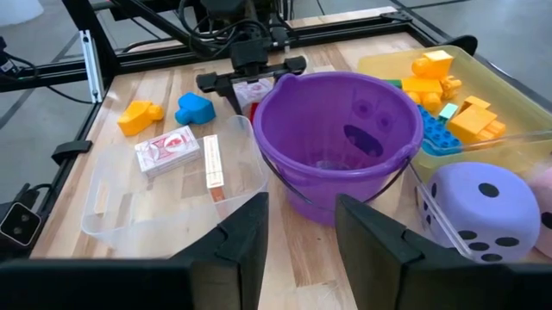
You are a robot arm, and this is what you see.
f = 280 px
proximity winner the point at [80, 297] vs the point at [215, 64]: the point at [80, 297]
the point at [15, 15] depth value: 326cm
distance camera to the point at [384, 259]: 7cm
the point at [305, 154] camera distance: 39cm
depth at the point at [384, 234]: 7cm
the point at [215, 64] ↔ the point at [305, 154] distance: 39cm
